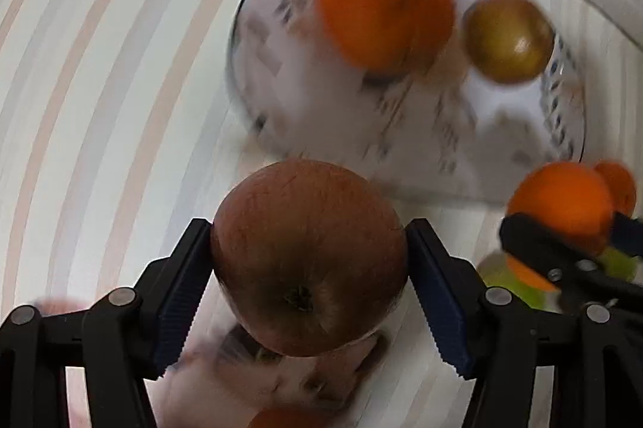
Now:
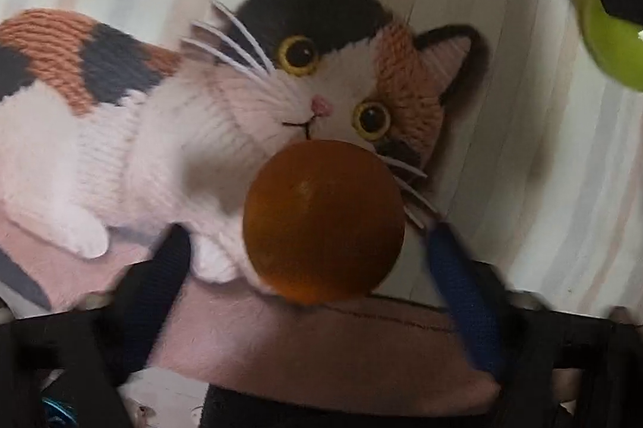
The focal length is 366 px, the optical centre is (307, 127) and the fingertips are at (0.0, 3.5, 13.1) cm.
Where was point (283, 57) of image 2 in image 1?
[259, 357]
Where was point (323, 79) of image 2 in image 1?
[282, 367]
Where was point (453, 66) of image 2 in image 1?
[364, 354]
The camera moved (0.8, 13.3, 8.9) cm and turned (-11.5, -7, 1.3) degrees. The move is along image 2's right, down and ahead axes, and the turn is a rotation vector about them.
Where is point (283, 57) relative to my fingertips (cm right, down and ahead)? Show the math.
Same point in image 1: (259, 357)
Lens distortion: too large to triangulate
Estimated depth ≈ 14.1 cm
Right of the camera = (x - centre x) × depth / focal length = (283 - 307) × 14.1 / 366 = -0.9 cm
Down from the camera = (y - centre y) × depth / focal length = (57 - 127) × 14.1 / 366 = -2.7 cm
Offset = (right, down, depth) - fingertips = (-0.9, -2.7, 14.1) - (0.0, 3.5, 13.1) = (-0.9, -6.2, 1.0) cm
Between the fingers? no
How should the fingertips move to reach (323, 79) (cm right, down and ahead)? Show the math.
Same point in image 1: (282, 367)
Lens distortion: too large to triangulate
Estimated depth ≈ 14.2 cm
Right of the camera = (x - centre x) × depth / focal length = (323 - 307) × 14.2 / 366 = 0.6 cm
Down from the camera = (y - centre y) × depth / focal length = (79 - 127) × 14.2 / 366 = -1.9 cm
Offset = (right, down, depth) - fingertips = (0.6, -1.9, 14.2) - (0.0, 3.5, 13.1) = (0.6, -5.4, 1.1) cm
Between the fingers? no
